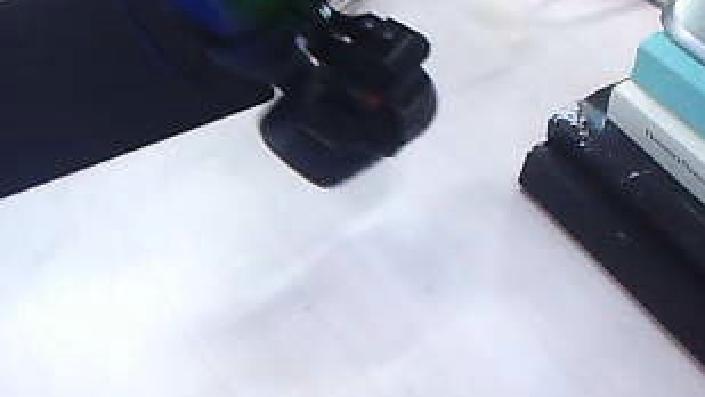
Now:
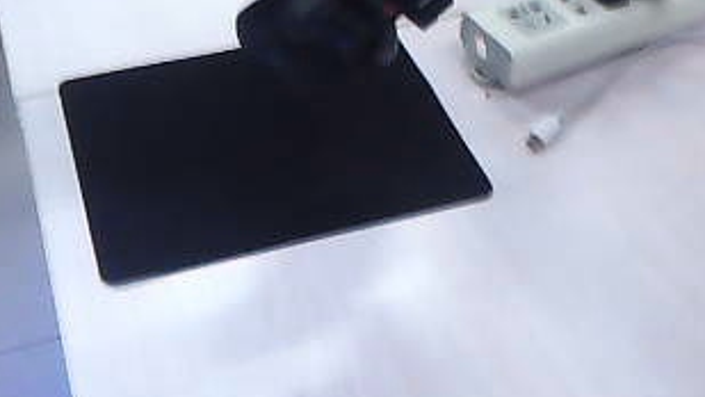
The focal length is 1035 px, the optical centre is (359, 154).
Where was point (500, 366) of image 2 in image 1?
[294, 241]
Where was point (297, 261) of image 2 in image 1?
[95, 179]
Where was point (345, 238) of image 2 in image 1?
[139, 152]
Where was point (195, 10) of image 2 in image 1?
out of view
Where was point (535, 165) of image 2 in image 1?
hidden
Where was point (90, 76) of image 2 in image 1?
out of view
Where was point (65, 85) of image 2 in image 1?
out of view
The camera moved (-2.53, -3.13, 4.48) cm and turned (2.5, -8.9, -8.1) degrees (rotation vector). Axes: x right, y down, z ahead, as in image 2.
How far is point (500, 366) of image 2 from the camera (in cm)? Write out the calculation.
Same point in image 1: (294, 241)
Lens distortion: small
Corrected for the turn = (294, 241) rotated by (-2.5, 8.9, 8.1) degrees = (440, 288)
Shift in y = 288 - 366 = -78 px
Pixels from centre = 288 - 154 = 134 px
Depth = (focal length · move down - pixels from centre · move ahead) / shift = (1035 · (-3.13) - 134 · 4.48) / (-78) = (-3239.55 - 600.32) / (-78) = -3839.87 / (-78) = 49.2 cm
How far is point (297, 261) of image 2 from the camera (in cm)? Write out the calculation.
Same point in image 1: (95, 179)
Lens distortion: small
Corrected for the turn = (95, 179) rotated by (-2.5, 8.9, 8.1) degrees = (256, 198)
Shift in y = 198 - 261 = -63 px
Pixels from centre = 198 - 154 = 44 px
Depth = (focal length · move down - pixels from centre · move ahead) / shift = (1035 · (-3.13) - 44 · 4.48) / (-63) = (-3239.55 - 197.12) / (-63) = -3436.67 / (-63) = 54.6 cm
